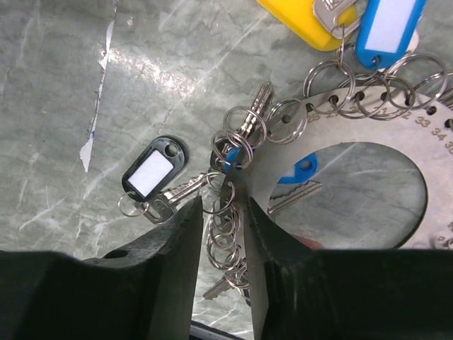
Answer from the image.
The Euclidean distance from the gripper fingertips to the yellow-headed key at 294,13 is nine centimetres.
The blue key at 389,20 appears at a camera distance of eleven centimetres.
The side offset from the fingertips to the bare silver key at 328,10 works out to four centimetres right.
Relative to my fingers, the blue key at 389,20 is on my right.
